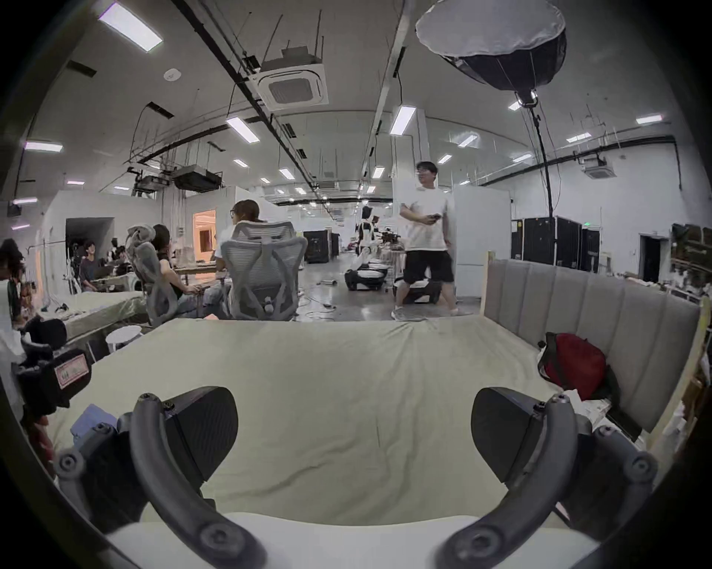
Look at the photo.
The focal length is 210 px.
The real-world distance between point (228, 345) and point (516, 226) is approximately 5.11 metres.
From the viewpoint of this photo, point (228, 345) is 0.80 metres away.
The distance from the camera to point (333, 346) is 0.84 metres.
